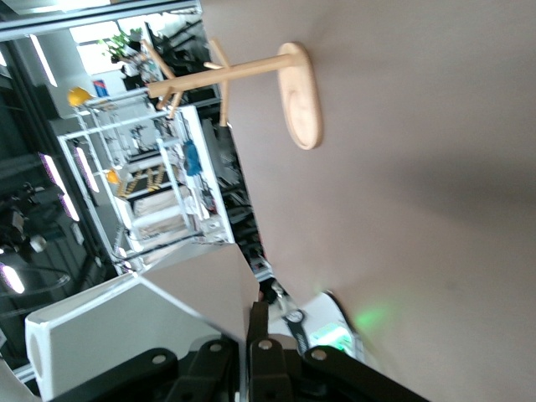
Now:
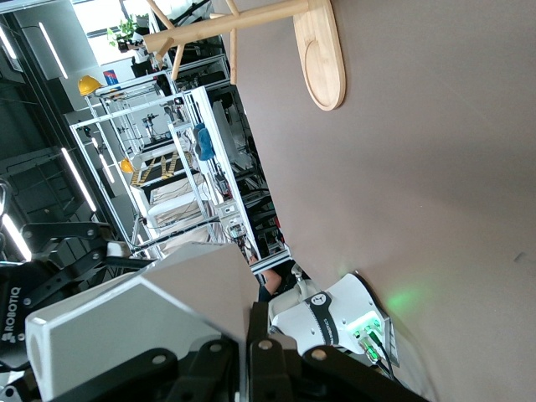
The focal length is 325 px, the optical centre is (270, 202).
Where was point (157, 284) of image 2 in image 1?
moved
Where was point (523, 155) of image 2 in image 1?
[451, 207]
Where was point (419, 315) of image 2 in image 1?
[381, 332]
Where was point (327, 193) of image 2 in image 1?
[306, 220]
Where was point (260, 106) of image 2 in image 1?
[247, 134]
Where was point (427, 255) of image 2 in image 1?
[387, 280]
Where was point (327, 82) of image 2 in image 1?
[306, 126]
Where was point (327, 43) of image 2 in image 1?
[306, 95]
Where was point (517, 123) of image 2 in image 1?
[446, 183]
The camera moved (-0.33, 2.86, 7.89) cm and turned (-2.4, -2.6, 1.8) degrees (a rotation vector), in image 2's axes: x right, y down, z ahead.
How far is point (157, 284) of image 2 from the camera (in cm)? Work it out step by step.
Same point in image 1: it moved, so can't triangulate
Depth ≈ 14.8 cm
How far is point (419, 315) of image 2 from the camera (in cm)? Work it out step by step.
Same point in image 1: (381, 332)
Lens distortion: small
With the camera's turn undone = (381, 332) rotated by (2.4, 2.6, -1.8) degrees = (400, 315)
Parallax in x = 400 − 419 = -19 px
Pixels from centre = 400 − 270 = 130 px
Depth = (focal length × move right − pixels from centre × move ahead) / parallax = (325 × (-0.33) − 130 × 7.89) / (-19) = (-107.25 − 1025.7) / (-19) = -1132.95 / (-19) = 59.6 cm
